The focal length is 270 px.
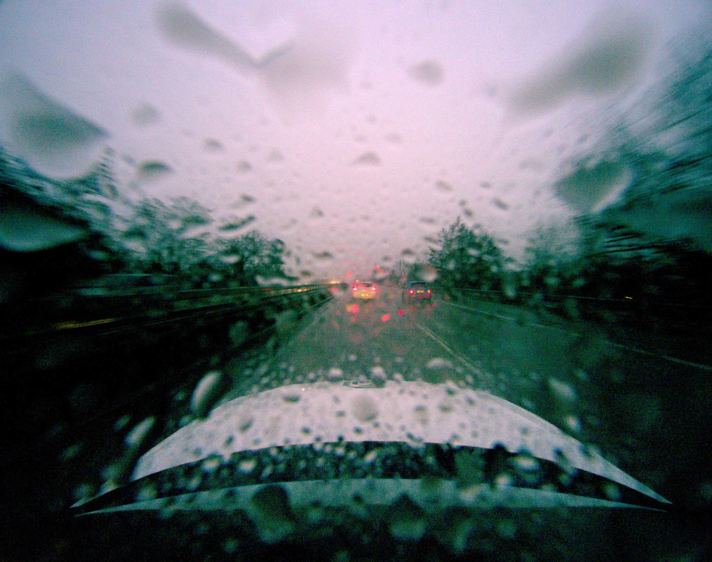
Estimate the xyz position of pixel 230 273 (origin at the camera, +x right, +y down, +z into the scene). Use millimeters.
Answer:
(-19592, -866, 39923)

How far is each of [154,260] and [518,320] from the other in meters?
30.3

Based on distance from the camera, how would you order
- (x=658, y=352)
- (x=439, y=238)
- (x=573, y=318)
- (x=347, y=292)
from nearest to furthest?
(x=658, y=352) → (x=573, y=318) → (x=347, y=292) → (x=439, y=238)

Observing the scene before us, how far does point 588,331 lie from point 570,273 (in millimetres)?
14837

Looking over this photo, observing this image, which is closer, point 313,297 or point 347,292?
point 347,292

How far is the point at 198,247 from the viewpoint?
29300 millimetres

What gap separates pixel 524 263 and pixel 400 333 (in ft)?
72.7

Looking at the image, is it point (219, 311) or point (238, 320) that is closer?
point (219, 311)

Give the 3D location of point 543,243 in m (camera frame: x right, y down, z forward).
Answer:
(15.62, -3.04, 22.76)

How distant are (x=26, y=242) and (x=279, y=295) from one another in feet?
74.2

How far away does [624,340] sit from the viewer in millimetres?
6502

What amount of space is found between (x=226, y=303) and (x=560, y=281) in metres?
21.7

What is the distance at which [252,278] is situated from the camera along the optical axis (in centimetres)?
5400

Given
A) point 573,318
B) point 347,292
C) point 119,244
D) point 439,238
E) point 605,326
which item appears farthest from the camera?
point 439,238

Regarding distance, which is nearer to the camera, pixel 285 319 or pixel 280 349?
pixel 280 349

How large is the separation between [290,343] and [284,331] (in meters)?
1.80

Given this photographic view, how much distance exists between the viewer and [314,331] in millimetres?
8030

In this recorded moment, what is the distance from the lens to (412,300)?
57.2 feet

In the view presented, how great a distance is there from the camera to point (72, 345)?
130 inches

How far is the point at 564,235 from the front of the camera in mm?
18690

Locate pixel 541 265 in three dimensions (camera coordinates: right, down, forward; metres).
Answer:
(16.30, -1.24, 24.14)

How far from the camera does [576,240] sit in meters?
14.8

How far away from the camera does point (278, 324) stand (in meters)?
8.94
